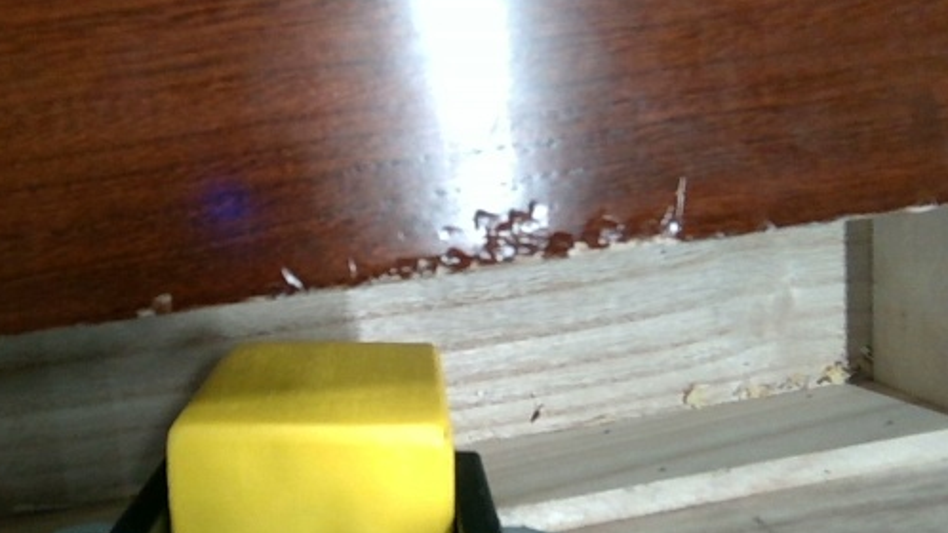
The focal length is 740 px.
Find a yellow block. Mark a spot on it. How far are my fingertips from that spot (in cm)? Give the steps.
Where the fingertips would meet: pixel (327, 492), depth ≈ 16.4 cm
Yellow block: pixel (309, 454), depth ≈ 12.8 cm
Forward = object depth − fingertip depth = 12.8 − 16.4 = -3.6 cm
Right of the fingertips ≈ -0.1 cm
Down from the fingertips ≈ -2.0 cm
Total distance = √(forward² + right² + down²) = √((-3.6)² + (-0.1)² + (-2.0)²) = 4.1 cm
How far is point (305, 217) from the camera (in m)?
0.117
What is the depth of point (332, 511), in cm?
13.0
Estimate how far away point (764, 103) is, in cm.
12.7
